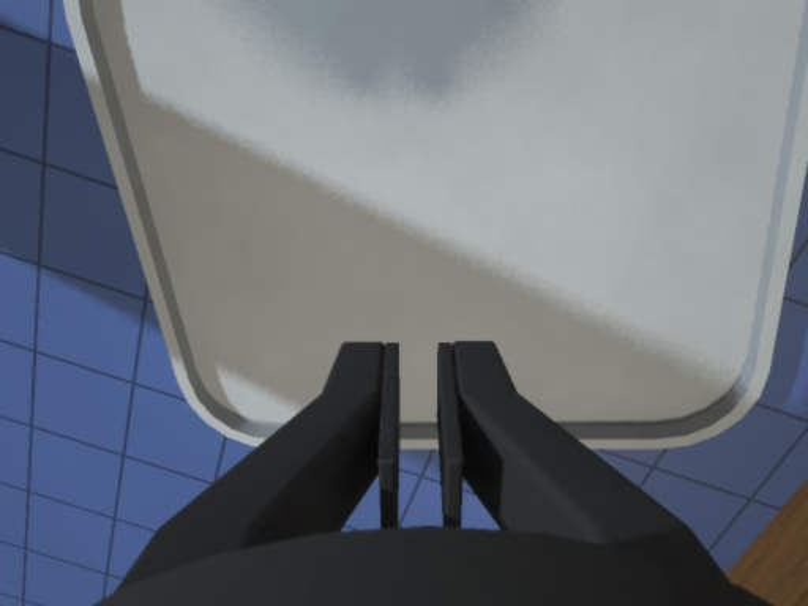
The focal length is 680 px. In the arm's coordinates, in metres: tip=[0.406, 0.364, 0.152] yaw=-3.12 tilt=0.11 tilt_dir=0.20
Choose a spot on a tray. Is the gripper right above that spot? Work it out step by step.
Tray: pixel (461, 198)
Going straight down, the gripper lands at: (448, 204)
Gap right in the picture ≈ 0.004 m
Gap up in the picture ≈ 0.003 m
Picture right, in the arm's axes = (cos(yaw), sin(yaw)) = (cos(-3.12), sin(-3.12)) = (-1.000, -0.022)
Picture up, in the arm's axes = (-sin(yaw), cos(yaw)) = (0.022, -1.000)
Move = gap right · picture right + gap up · picture up = 0.004 · (-1.000, -0.022) + 0.003 · (0.022, -1.000) = (-0.004, -0.003) m
Goal = tip + move = (0.406, 0.364) + (-0.004, -0.003) = (0.402, 0.361) m
Length of the move = √((-0.004)² + (-0.003)²) = 0.005 m
Lined up (within 0.02 m)? 0.005 < 0.02, so yes
